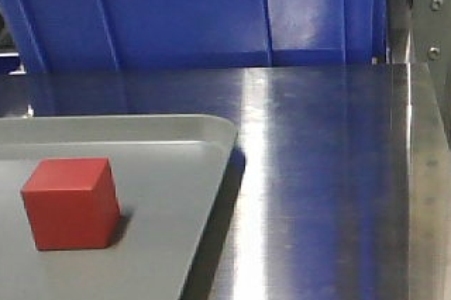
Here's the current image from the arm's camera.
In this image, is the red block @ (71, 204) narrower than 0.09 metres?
yes
